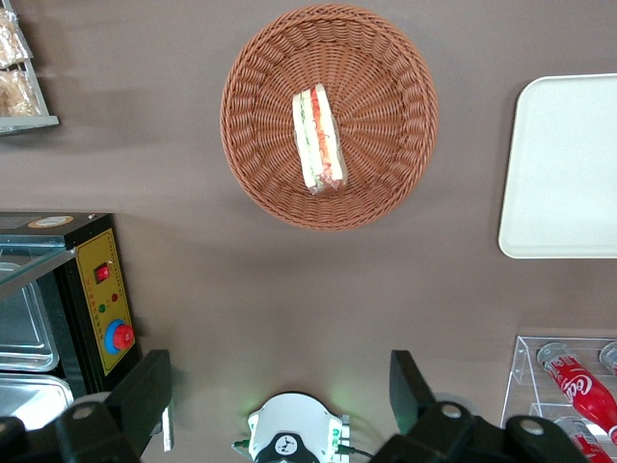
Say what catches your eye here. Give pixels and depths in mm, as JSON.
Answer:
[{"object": "yellow panel", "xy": [96, 299], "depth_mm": 589}, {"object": "round reddish-brown wicker basket", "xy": [260, 174], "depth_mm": 561}, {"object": "cream tray", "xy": [564, 164], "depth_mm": 541}, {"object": "sandwich", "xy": [318, 139], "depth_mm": 475}]

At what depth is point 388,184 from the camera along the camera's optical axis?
545mm

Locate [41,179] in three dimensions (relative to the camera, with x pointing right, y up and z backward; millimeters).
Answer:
(-454, 96, -626)

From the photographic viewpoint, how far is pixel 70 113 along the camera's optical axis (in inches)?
22.99

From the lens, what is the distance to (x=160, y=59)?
546 millimetres

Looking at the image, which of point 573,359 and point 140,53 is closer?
point 140,53

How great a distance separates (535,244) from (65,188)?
777mm

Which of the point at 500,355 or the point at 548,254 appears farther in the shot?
the point at 500,355

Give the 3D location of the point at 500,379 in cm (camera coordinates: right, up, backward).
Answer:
(34.6, -26.1, -67.7)

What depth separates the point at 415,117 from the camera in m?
0.51

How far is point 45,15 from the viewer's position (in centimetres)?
54.0

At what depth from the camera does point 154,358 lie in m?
0.14

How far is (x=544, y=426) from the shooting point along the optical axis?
0.09 m

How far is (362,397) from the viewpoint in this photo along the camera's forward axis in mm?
721

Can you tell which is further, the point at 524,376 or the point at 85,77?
the point at 524,376

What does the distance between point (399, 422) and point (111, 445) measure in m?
0.09

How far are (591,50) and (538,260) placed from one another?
0.30 metres

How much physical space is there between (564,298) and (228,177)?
58.5 centimetres
